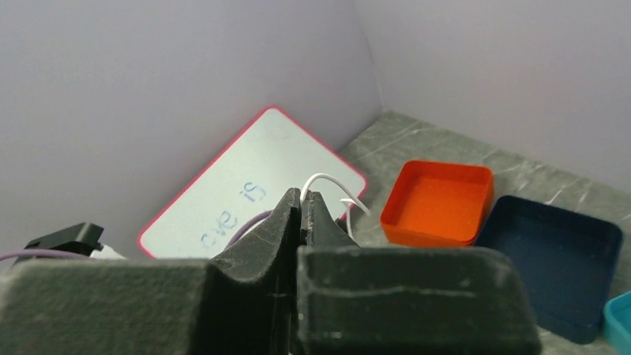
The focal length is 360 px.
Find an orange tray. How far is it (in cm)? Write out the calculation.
Location: (440, 199)
Edge pixels: (388, 200), (489, 210)
Apparent span = sqrt((489 - 388)^2 + (210 - 200)^2) = 101 px
Actual span: about 19.4 cm
Distance from the camera = focal length * actual span / apparent span = 360 * 19.4 / 101 = 69.1 cm
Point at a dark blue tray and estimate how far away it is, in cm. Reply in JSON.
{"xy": [560, 245], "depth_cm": 60.6}
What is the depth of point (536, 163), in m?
0.745
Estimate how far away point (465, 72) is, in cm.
76.3
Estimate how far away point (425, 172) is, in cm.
80.8
